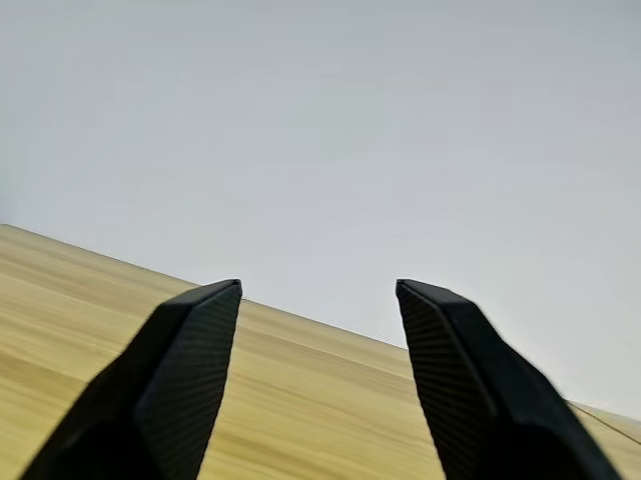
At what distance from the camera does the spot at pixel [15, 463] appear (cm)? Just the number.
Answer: 17.6
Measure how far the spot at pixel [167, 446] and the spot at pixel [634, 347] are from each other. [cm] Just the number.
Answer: 94.9
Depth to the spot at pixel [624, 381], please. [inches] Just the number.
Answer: 26.4
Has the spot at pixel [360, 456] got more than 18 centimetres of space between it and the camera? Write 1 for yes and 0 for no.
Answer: 1
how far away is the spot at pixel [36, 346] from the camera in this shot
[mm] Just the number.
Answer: 306
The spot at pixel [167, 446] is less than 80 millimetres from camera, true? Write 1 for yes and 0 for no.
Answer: 1
